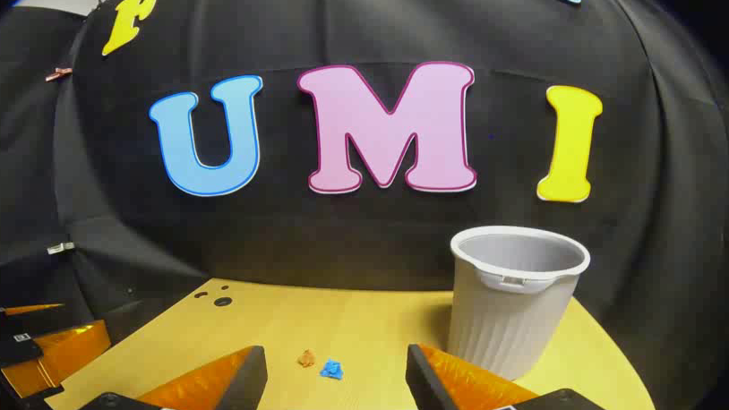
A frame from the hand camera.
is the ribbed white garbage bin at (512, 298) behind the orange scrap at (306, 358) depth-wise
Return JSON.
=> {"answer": false}
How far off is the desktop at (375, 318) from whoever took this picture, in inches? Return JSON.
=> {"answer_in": 23.8}
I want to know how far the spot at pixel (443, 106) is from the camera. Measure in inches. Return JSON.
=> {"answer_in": 21.8}
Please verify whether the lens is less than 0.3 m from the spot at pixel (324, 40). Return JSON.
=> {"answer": false}
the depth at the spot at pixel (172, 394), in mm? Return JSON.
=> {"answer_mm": 68}
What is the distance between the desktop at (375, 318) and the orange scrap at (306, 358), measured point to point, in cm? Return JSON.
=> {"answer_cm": 20.7}
